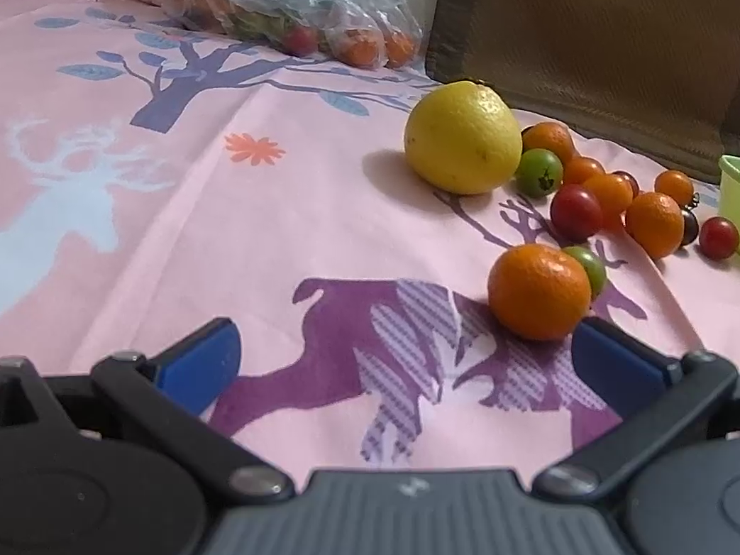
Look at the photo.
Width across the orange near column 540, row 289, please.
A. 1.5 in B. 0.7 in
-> A. 1.5 in
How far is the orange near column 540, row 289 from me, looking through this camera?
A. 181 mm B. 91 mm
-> A. 181 mm
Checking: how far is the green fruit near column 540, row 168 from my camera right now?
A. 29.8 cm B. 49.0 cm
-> A. 29.8 cm
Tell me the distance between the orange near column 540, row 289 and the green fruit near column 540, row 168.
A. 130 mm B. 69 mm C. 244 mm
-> A. 130 mm
